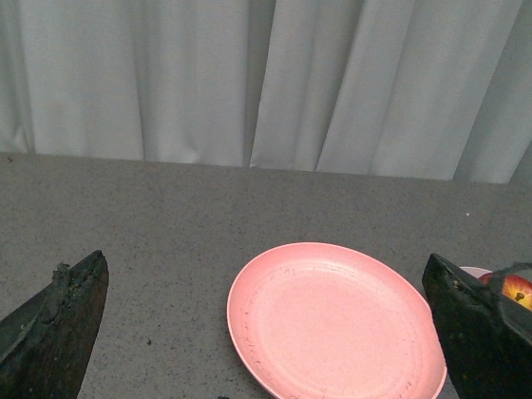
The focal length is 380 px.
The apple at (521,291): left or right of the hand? right
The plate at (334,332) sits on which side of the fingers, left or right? right
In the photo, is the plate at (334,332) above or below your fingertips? below
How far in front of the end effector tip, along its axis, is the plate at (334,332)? around 0.198 m
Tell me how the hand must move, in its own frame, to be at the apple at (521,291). right 0.291 m, down 0.211 m, forward 0.205 m
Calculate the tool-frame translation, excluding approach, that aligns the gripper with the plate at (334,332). right 0.105 m, down 0.263 m
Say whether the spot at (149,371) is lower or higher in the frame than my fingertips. lower
